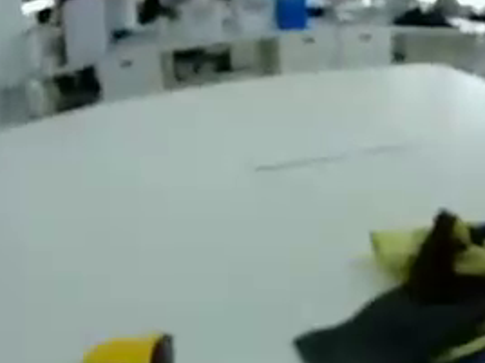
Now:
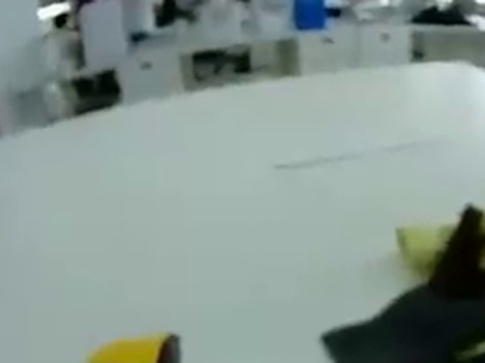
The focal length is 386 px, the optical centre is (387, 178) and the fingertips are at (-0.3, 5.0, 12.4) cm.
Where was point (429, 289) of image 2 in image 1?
[403, 293]
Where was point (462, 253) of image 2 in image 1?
[436, 257]
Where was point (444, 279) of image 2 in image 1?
[418, 282]
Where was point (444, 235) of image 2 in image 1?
[417, 239]
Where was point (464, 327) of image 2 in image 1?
[437, 332]
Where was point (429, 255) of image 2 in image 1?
[403, 259]
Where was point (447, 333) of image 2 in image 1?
[420, 337]
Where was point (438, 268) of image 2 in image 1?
[412, 272]
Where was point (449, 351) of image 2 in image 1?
[423, 356]
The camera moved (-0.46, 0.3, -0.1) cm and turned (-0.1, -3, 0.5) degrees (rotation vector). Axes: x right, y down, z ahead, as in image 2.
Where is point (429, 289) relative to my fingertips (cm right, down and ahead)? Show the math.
Match in image 1: (403, 293)
Lens distortion: small
Without the rotation = (403, 293) rotated by (0.1, 3, -0.5) degrees = (424, 292)
Shift in x = 424 - 429 = -5 px, too small to triangulate
Estimated depth: about 31.6 cm
Right of the camera: about 3.6 cm
Down from the camera: about 9.4 cm
Offset = (right, down, depth) - fingertips = (3.6, 9.4, 31.6) - (-0.3, 5.0, 12.4) = (3.9, 4.4, 19.2) cm
Would closing now pinch that exact spot? no
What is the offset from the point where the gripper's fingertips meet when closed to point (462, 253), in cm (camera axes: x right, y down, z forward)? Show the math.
Match in image 1: (436, 257)
Lens distortion: small
Without the rotation = (436, 257) rotated by (0.1, 3, -0.5) degrees = (457, 256)
Shift in x = 457 - 462 = -5 px, too small to triangulate
Estimated depth: about 32.4 cm
Right of the camera: about 6.5 cm
Down from the camera: about 6.5 cm
Offset = (right, down, depth) - fingertips = (6.5, 6.5, 32.4) - (-0.3, 5.0, 12.4) = (6.8, 1.5, 20.0) cm
Would closing now pinch that exact spot? no
